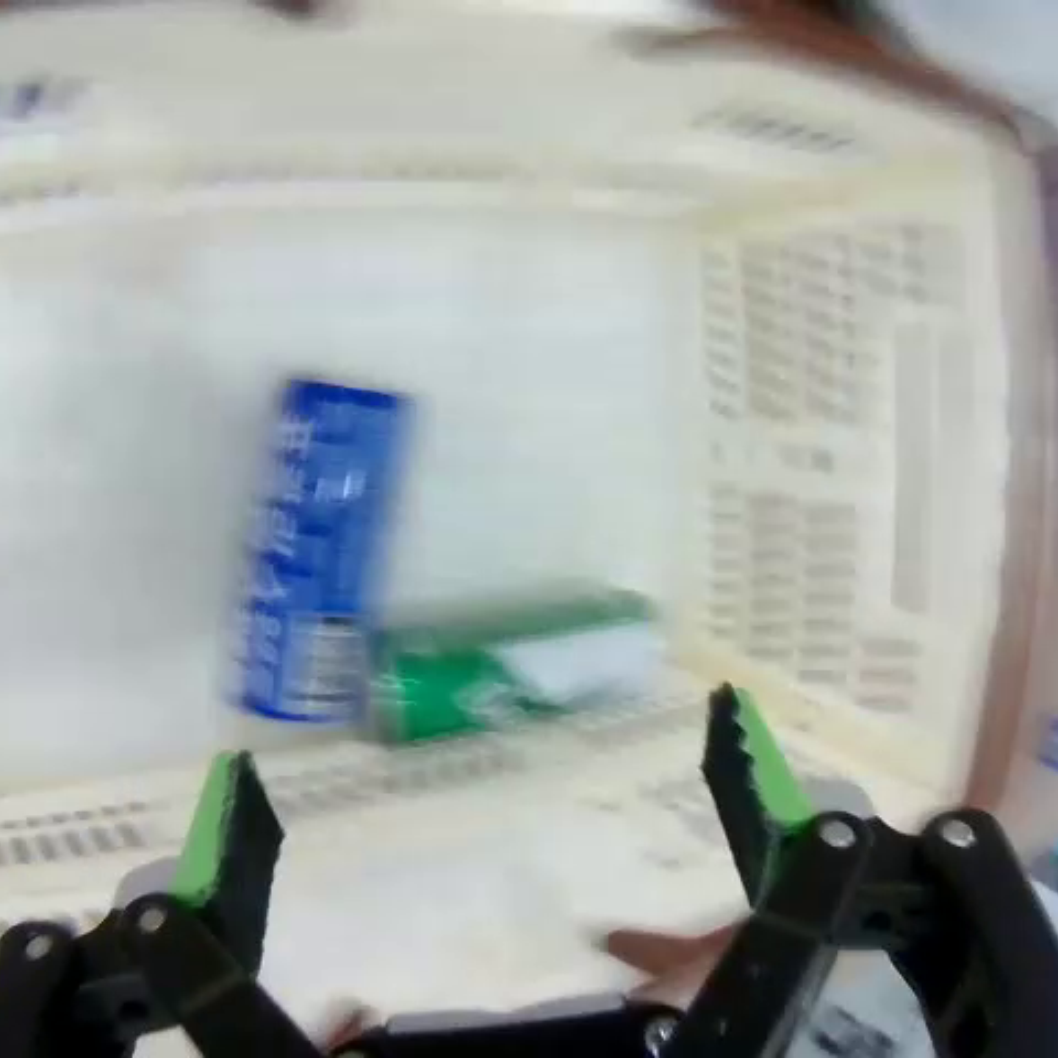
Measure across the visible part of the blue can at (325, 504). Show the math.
Physical size ≈ 12.7 cm
Edge pixels: (293, 722), (343, 386)
Apparent size = √((343 − 293)² + (722 − 386)²) = 340 px
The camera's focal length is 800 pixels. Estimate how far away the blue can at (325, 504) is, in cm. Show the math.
Depth = focal length × physical size / apparent size = 800 × 12.7 / 340 = 29.9 cm
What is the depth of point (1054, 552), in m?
0.537
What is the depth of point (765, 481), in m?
0.335
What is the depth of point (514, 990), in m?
0.190
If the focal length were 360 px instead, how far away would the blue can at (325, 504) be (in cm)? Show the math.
Depth = focal length × physical size / apparent size = 360 × 12.7 / 340 = 13.4 cm
